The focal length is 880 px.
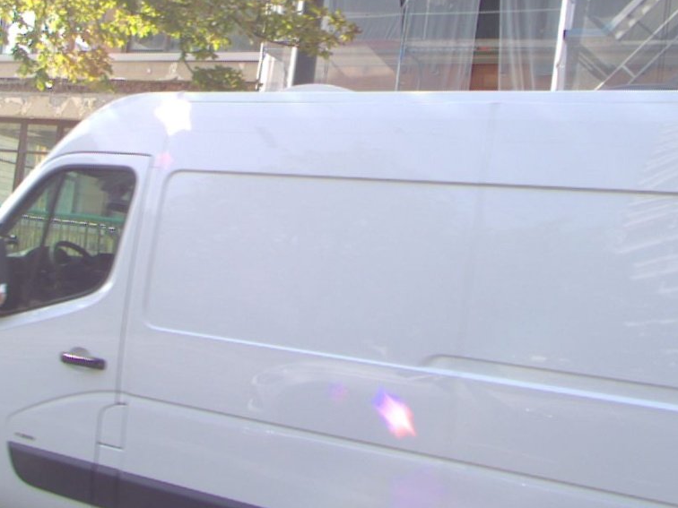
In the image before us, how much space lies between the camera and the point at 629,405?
3112 mm

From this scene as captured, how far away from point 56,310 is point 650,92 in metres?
2.70

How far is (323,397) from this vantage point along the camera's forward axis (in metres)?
3.52

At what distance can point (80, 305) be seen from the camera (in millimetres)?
4039

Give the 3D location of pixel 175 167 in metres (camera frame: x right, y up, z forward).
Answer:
(-0.75, 0.37, 3.96)

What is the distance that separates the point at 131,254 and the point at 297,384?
3.33 ft

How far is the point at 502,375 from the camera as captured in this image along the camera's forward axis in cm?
328

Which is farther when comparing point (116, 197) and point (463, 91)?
point (116, 197)

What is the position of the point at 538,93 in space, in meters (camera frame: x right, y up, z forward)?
(0.74, 0.58, 3.45)

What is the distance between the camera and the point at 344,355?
3.53m

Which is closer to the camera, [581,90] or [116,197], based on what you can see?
[581,90]

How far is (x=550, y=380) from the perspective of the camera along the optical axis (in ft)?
10.6

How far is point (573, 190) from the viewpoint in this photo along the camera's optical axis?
10.8ft

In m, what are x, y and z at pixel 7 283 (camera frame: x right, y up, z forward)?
(-1.67, -0.14, 4.30)

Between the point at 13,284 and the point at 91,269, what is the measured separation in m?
0.52

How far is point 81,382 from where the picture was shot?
13.1 feet

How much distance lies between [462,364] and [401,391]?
0.81 ft

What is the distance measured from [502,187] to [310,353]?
0.96m

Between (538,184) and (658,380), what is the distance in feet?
2.55

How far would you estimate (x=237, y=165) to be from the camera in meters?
3.85
